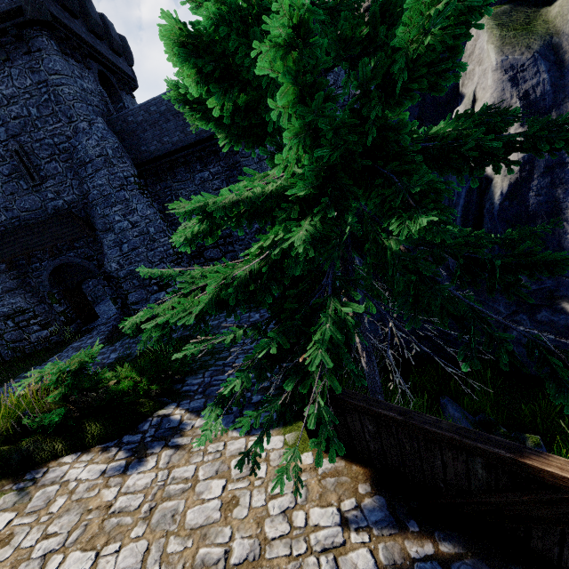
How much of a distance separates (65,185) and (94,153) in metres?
2.46

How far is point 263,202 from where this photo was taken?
279 centimetres

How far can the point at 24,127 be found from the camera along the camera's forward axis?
1370 centimetres

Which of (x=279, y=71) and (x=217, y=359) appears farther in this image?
(x=217, y=359)

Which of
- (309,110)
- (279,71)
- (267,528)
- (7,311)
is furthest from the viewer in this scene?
(7,311)

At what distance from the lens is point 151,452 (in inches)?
185

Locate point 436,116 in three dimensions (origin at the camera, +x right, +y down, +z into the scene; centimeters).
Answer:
(381, -419, 711)

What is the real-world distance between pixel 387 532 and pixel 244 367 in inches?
93.3

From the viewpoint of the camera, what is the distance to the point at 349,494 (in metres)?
3.50

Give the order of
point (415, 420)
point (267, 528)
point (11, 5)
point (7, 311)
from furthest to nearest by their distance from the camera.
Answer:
1. point (7, 311)
2. point (11, 5)
3. point (267, 528)
4. point (415, 420)

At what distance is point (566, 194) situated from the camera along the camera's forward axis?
4969mm

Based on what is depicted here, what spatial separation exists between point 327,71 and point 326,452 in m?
10.1

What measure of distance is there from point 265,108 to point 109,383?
6136 mm

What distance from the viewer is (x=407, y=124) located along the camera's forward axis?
8.02 ft

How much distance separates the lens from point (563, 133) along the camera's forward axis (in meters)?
2.75

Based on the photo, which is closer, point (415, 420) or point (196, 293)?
point (415, 420)

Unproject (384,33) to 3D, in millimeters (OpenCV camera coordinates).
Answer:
(981, -2462, 2789)

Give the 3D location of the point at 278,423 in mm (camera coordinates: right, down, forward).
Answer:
(-58, 1389, 2840)

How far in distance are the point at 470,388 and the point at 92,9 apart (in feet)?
83.2

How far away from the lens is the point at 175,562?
308 cm

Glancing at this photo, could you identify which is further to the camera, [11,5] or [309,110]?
[11,5]

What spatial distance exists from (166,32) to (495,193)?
5833mm

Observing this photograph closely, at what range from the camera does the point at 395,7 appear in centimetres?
274
